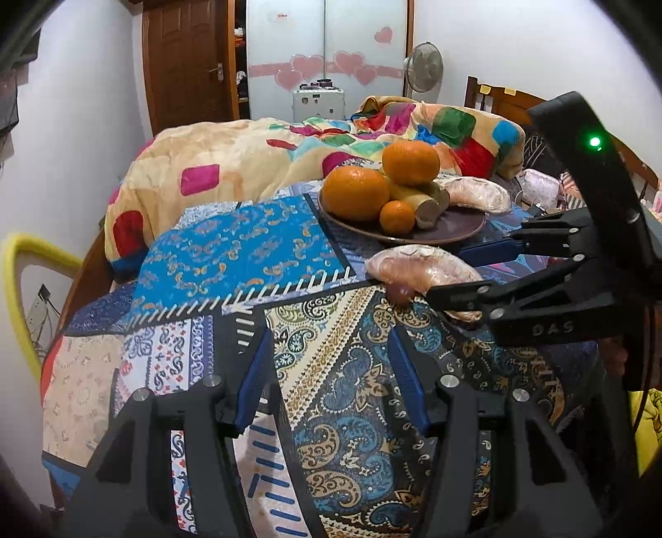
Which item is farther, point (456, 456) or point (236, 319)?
point (236, 319)

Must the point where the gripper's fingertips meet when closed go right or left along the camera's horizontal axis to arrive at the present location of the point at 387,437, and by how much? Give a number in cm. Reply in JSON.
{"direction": "right", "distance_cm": 2.9}

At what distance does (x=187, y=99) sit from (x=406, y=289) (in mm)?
2712

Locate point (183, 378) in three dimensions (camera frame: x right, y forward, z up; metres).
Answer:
(-0.096, 0.133, -0.072)

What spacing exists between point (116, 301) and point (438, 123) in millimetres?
996

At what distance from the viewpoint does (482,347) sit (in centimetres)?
14.6

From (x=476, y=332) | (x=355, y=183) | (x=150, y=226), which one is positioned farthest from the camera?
(x=150, y=226)

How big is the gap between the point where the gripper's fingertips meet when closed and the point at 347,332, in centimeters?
3.8

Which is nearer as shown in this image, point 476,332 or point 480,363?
point 480,363

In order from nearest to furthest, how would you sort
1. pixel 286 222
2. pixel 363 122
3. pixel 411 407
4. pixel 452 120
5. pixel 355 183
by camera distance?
pixel 411 407 < pixel 355 183 < pixel 286 222 < pixel 452 120 < pixel 363 122

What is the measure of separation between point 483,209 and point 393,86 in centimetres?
222.8

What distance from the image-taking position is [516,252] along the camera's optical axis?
0.504 ft

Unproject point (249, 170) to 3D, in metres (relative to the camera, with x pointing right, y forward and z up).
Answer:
(-0.174, 0.487, 0.203)

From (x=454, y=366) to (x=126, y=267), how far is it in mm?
634

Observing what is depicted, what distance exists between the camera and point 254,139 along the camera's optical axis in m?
0.625

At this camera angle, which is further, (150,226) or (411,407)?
(150,226)

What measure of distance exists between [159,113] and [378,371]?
284.3cm

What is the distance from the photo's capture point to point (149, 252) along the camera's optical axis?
261mm

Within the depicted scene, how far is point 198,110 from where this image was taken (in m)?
1.893

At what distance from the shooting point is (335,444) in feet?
0.351

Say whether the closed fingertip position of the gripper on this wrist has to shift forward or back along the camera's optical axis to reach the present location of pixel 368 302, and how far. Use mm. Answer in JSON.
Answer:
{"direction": "forward", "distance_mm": 55}

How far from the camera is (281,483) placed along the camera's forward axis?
0.089 meters

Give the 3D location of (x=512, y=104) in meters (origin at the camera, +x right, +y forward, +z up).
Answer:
(1.076, 0.988, 0.968)

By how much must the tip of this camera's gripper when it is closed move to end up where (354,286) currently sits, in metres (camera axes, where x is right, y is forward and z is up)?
(0.018, 0.068, 0.020)

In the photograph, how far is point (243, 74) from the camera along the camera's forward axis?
1.462 m

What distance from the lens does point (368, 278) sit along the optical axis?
0.676ft

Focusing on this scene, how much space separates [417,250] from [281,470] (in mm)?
179
